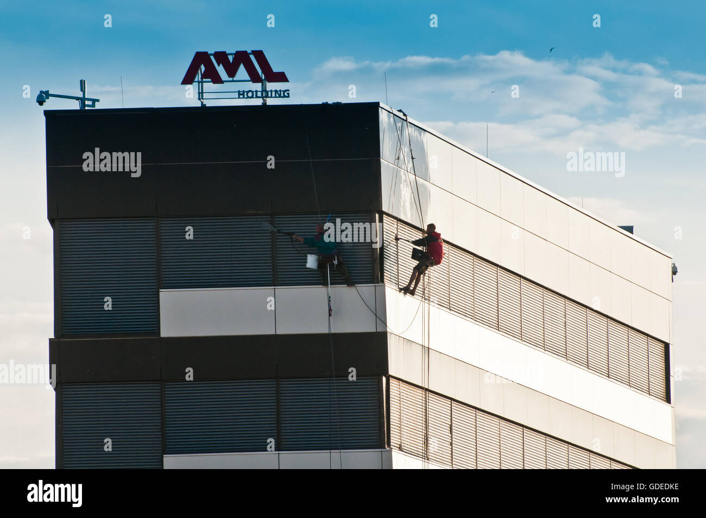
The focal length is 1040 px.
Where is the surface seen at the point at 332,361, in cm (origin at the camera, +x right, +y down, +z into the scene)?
(-59, 290, 2959)

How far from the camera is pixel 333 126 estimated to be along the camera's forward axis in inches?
1197

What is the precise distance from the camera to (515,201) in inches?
1394

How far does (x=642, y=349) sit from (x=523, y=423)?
29.6 feet

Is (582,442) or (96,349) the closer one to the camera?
(96,349)

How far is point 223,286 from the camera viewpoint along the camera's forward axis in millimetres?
29828

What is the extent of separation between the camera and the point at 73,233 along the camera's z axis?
30016 mm

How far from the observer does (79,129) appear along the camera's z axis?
3016 centimetres

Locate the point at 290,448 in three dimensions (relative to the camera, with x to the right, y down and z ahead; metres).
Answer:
(-1.76, 5.31, 29.17)

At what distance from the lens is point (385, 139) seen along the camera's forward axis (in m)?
30.6

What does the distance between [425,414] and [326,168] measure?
7832mm

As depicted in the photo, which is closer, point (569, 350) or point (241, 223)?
point (241, 223)

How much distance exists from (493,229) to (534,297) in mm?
3414

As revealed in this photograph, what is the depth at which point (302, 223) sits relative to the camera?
30.2 metres

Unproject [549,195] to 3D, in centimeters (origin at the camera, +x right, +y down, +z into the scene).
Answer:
(701, -224, 3712)

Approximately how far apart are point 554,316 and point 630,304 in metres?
4.94

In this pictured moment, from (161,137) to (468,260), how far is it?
10.5 metres

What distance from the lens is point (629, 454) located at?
128 feet

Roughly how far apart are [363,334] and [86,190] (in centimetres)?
898

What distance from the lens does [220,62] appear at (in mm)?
31594

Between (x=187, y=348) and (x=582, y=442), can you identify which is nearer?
(x=187, y=348)
